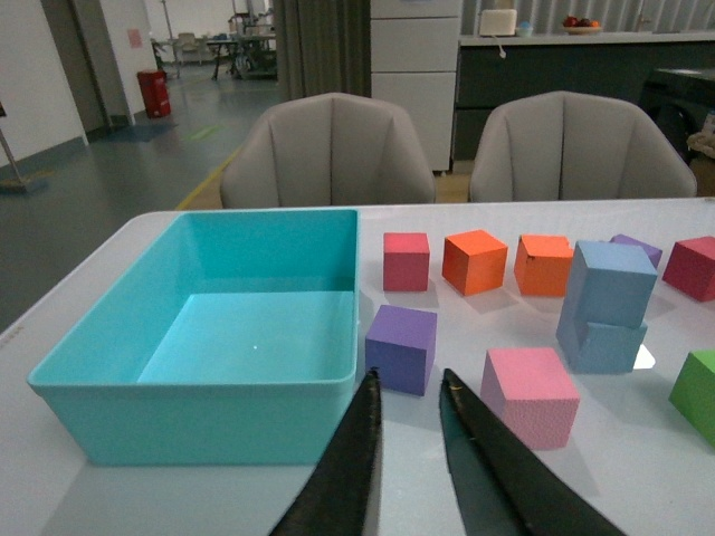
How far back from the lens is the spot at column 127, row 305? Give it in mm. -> 456 mm
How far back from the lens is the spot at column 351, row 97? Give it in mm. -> 1077 mm
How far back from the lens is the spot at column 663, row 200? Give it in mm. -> 872 mm
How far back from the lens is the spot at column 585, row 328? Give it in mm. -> 436 mm
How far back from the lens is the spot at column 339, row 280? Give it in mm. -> 629 mm
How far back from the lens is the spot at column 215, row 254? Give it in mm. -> 624 mm
